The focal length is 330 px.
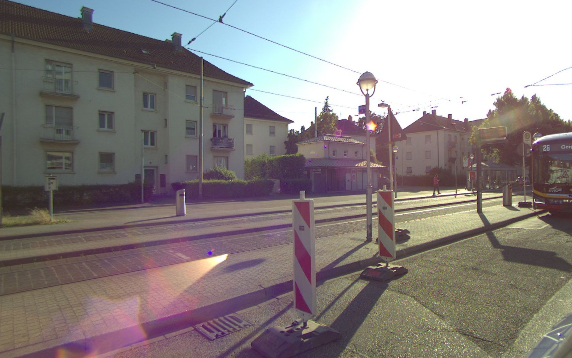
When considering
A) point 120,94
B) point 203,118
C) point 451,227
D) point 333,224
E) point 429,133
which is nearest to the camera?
point 451,227

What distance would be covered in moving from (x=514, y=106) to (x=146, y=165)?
5080 centimetres

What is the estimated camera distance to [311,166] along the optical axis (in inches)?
1339

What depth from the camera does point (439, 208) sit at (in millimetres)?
15778

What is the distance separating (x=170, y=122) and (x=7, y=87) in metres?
10.1

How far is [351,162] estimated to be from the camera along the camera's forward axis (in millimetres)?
35597

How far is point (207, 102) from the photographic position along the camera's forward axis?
94.8 ft

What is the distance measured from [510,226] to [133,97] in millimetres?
24913

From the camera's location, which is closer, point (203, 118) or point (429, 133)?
point (203, 118)

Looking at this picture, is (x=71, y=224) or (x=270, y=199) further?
(x=270, y=199)

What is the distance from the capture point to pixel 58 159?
22387 mm

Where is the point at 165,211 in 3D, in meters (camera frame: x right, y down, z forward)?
(-5.80, 1.50, 15.91)

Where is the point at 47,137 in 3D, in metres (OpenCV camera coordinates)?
(-15.57, -2.61, 21.55)

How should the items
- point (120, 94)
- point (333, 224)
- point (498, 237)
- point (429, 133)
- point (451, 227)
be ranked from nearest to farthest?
point (498, 237) → point (451, 227) → point (333, 224) → point (120, 94) → point (429, 133)

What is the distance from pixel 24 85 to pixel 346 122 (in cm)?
6368

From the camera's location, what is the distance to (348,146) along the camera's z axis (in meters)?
38.0

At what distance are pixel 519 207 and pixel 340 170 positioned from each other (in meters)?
21.6

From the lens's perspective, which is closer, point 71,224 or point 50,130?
point 71,224

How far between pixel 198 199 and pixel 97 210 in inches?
278

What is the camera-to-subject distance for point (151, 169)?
87.4 ft

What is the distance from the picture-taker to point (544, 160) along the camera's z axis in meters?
13.8

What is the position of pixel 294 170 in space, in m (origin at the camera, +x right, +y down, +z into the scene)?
(0.76, -0.78, 31.22)

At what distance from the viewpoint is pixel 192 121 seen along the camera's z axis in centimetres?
2823
